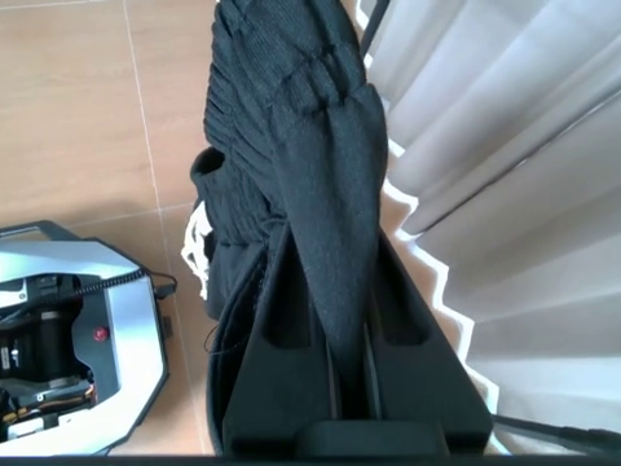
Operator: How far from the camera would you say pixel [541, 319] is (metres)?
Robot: Around 0.99 metres.
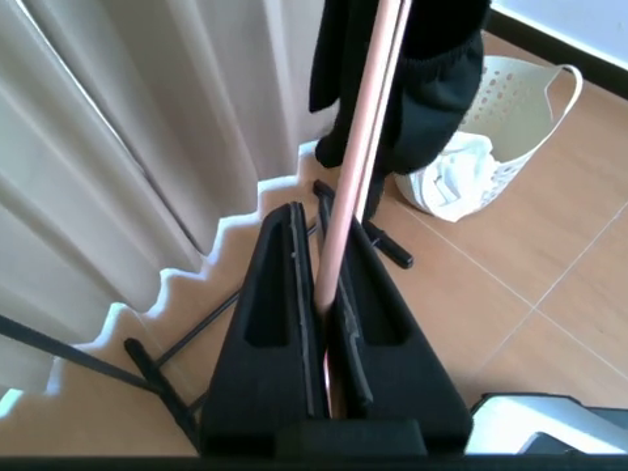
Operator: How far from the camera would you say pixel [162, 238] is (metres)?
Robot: Around 1.14 metres.
